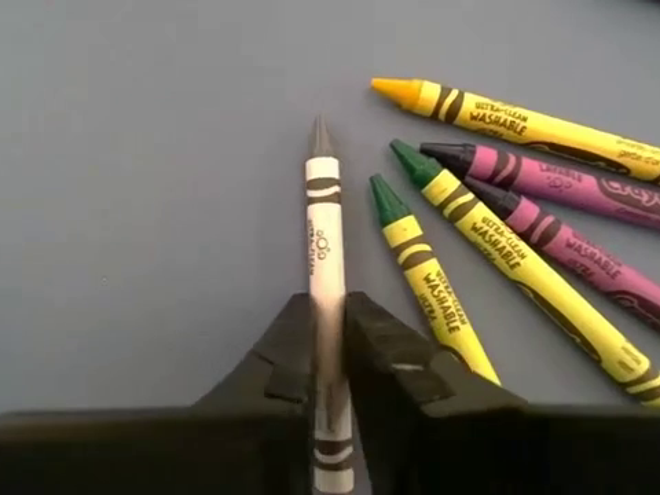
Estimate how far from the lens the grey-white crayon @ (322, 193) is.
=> About 105 millimetres.
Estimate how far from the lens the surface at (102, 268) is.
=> About 98 millimetres.
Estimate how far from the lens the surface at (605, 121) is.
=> About 124 millimetres.
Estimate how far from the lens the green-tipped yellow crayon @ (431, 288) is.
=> About 103 millimetres.
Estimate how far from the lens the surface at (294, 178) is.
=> About 109 millimetres.
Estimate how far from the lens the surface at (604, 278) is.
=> About 113 millimetres.
